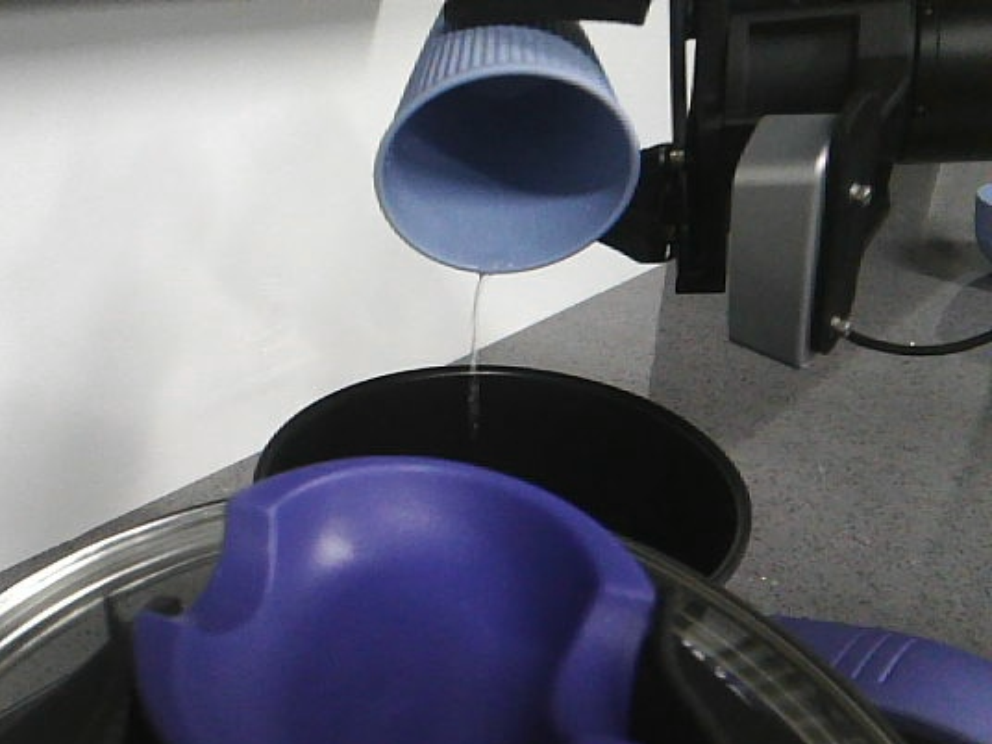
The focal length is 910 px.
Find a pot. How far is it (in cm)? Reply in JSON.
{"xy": [548, 445], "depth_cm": 41.0}
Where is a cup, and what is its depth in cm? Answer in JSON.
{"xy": [508, 136], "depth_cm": 33.9}
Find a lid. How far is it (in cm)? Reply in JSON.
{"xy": [400, 667], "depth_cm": 10.6}
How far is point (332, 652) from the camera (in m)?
0.106
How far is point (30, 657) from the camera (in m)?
0.088
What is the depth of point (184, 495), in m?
0.555
